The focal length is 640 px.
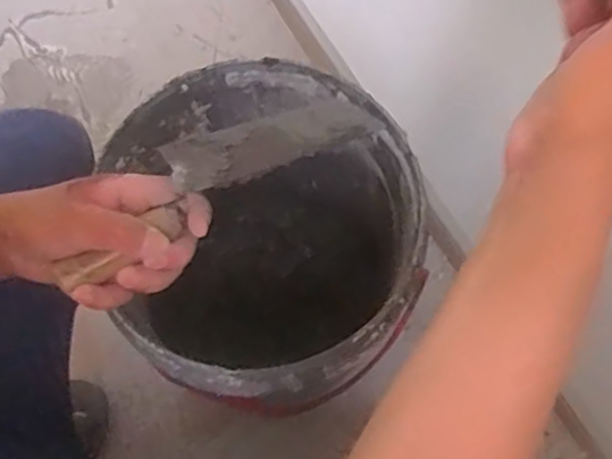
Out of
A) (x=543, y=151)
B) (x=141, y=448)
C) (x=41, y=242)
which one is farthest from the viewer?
(x=141, y=448)

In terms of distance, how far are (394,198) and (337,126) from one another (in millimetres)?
218

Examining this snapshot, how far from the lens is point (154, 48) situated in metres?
1.069

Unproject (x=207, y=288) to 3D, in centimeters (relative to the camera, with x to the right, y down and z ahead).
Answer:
(-13.2, 7.8, 85.8)

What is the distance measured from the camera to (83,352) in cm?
83.0

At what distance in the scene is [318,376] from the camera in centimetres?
53.4

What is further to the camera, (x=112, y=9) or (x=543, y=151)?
(x=112, y=9)

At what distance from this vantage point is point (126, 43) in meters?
1.056

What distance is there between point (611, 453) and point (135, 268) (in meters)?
0.622

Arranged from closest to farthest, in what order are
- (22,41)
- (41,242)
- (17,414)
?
1. (41,242)
2. (17,414)
3. (22,41)

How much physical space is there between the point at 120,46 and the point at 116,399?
571 millimetres

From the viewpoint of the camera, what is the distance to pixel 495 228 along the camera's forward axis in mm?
290

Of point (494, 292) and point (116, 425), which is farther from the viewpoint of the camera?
point (116, 425)

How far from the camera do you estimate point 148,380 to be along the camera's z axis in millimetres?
843

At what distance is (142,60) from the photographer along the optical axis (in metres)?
1.071

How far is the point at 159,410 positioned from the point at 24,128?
427mm

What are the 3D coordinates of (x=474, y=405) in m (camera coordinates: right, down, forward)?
(0.074, 0.077, 0.286)

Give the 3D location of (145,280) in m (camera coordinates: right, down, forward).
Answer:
(-0.109, 0.034, 0.434)

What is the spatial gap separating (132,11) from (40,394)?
2.413ft

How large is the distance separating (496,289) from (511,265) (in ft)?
0.041

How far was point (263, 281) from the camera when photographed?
84.6cm

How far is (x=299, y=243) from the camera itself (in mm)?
861

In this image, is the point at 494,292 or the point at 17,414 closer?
the point at 494,292
